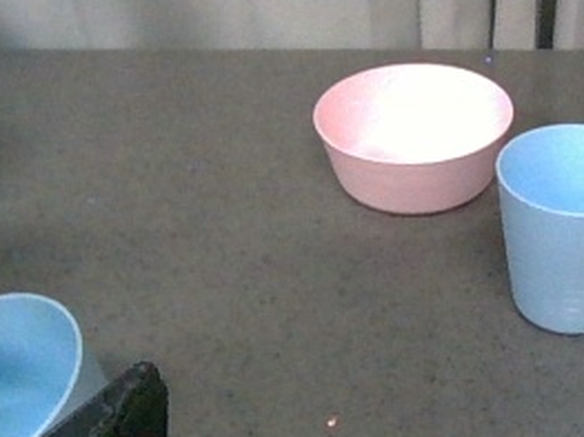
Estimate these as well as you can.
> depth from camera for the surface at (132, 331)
46.7cm
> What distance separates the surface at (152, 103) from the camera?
67.6cm
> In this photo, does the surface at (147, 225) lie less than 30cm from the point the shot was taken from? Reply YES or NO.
NO
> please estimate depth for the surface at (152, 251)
52.3cm
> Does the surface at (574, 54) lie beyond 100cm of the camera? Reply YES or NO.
NO
